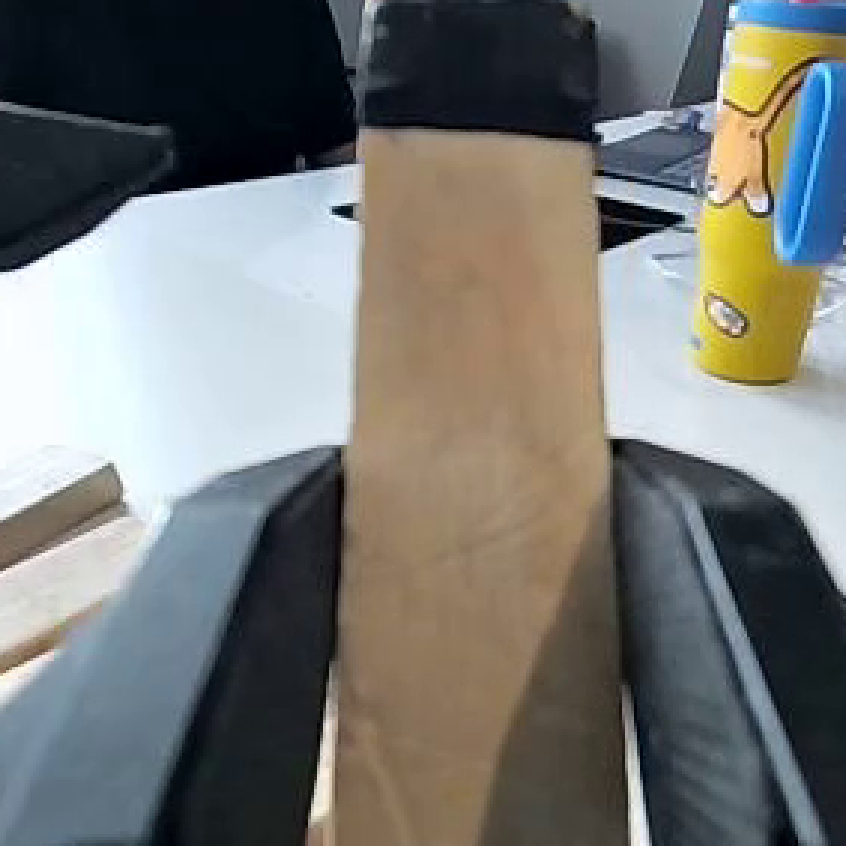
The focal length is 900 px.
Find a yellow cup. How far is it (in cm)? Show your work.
Pixel: (805, 70)
Edge pixels: (753, 380), (819, 3)
Size in the image = √((819 - 753)² + (380 - 3)²) = 383 px
Actual size ≈ 20.1 cm
Depth = focal length × actual size / size in the image = 900 × 20.1 / 383 = 47.2 cm
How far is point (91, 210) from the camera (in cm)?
17.8
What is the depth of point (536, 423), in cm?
9.5
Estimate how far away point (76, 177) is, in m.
0.17
